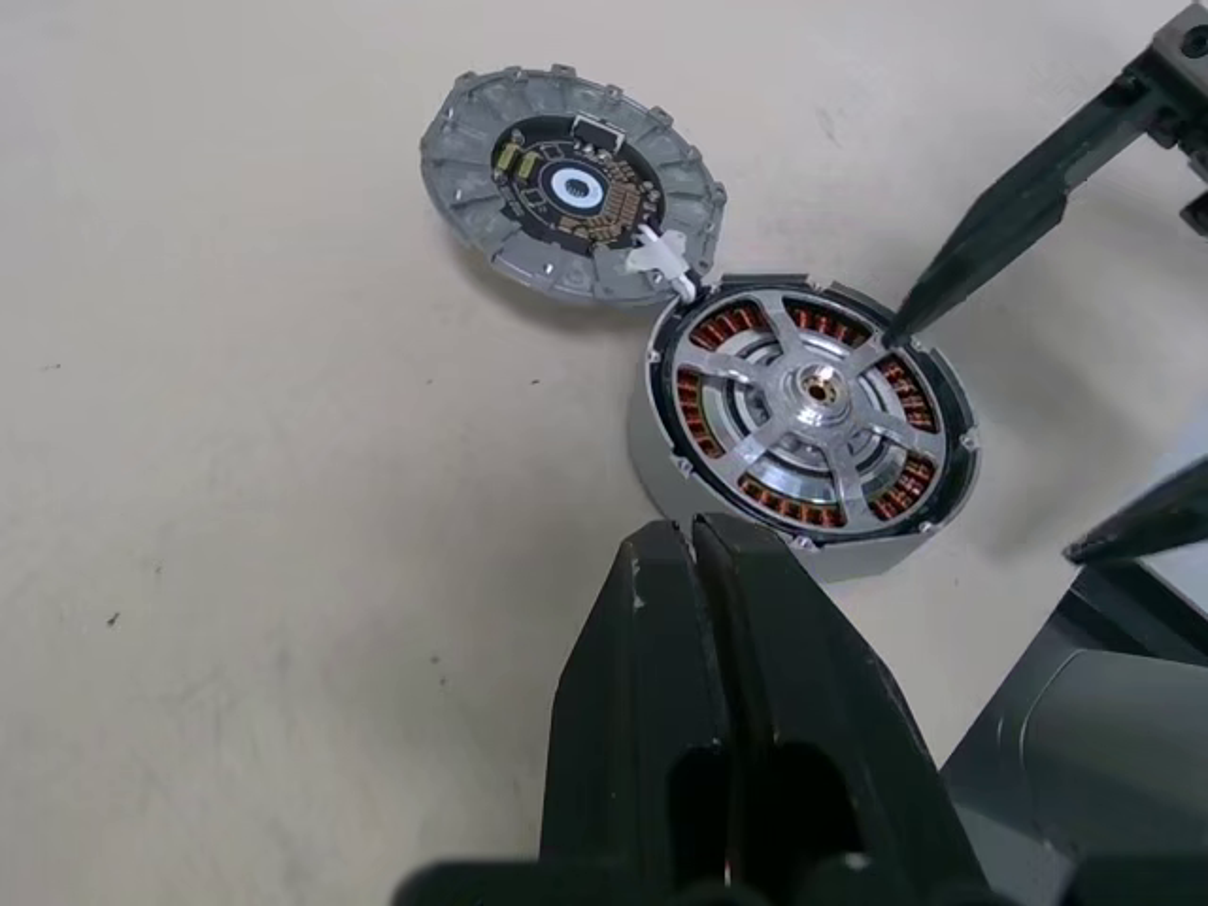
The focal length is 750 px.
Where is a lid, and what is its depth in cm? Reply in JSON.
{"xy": [572, 184], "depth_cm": 22.5}
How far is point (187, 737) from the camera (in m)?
0.155
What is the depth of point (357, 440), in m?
0.195
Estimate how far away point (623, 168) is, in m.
0.232
